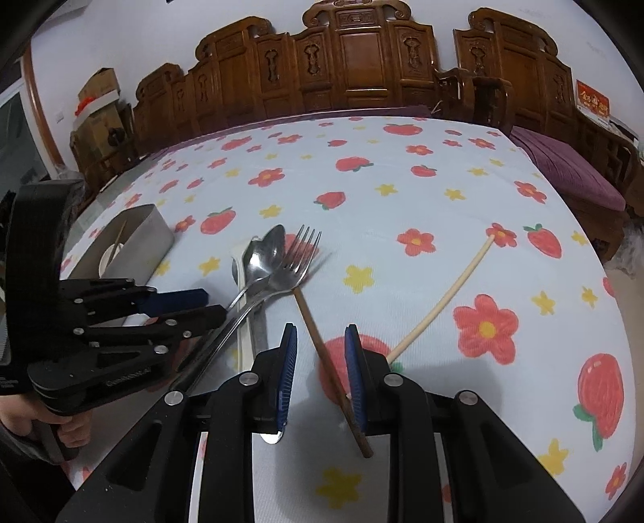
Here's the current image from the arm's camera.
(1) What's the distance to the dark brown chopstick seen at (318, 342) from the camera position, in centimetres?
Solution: That's 16.2 cm.
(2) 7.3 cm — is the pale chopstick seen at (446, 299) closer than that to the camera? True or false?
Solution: false
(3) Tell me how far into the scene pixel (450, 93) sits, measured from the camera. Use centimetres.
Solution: Pixel (450, 93) sits about 57.8 cm away.
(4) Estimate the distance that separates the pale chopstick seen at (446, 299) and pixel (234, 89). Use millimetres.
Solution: I'd say 1492 mm.
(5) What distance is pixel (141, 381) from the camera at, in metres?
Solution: About 0.087 m.
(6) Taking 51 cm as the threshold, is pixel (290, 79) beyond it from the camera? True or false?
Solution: true
